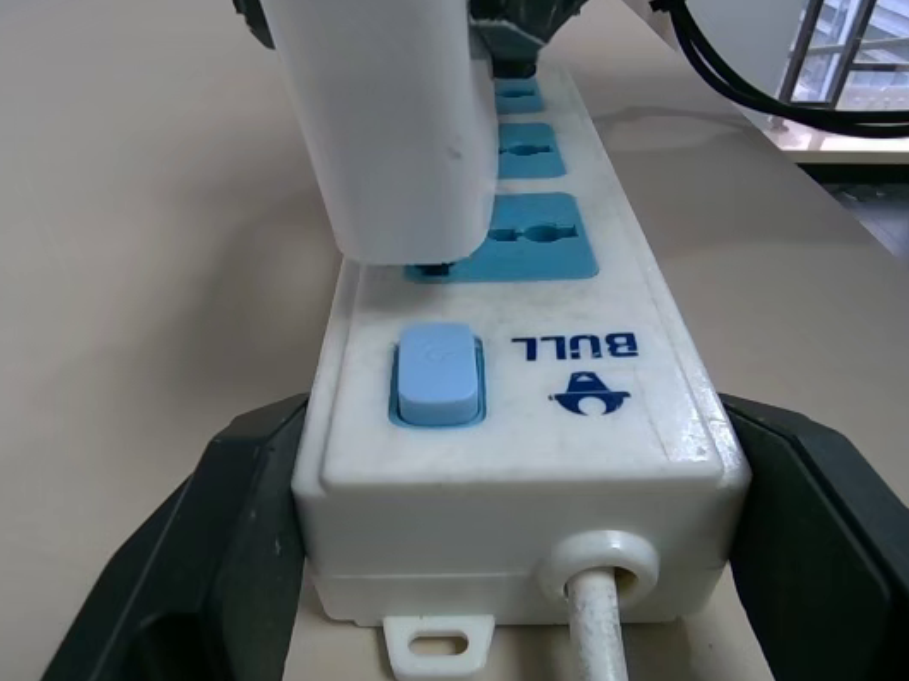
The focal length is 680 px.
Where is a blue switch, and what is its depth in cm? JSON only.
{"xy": [439, 390], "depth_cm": 9.0}
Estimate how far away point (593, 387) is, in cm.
9.4
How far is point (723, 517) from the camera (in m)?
0.09
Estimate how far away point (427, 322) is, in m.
0.11
